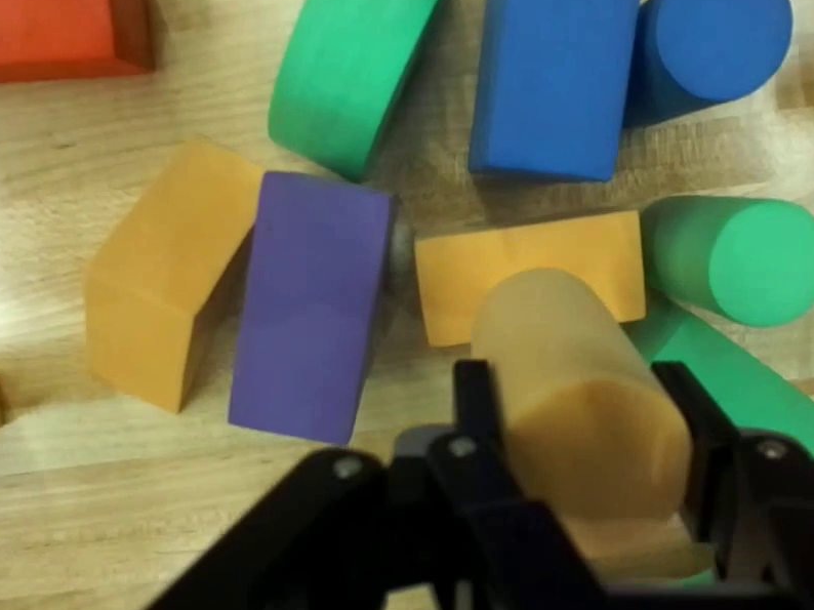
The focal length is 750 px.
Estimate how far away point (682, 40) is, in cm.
20.2
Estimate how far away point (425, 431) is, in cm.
14.8
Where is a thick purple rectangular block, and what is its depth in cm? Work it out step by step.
Position in the image: (321, 233)
Edges: (285, 434), (331, 181)
Span in pixels = √((331 − 285)² + (434 − 181)²) = 257 px
Real span ≈ 7.4 cm
Distance = focal length × real span ÷ span in pixels = 750 × 7.4 ÷ 257 = 21.6 cm
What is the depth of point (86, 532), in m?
0.302
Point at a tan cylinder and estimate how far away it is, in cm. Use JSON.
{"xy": [599, 445], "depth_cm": 14.0}
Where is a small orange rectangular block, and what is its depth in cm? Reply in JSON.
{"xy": [157, 271], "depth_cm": 24.1}
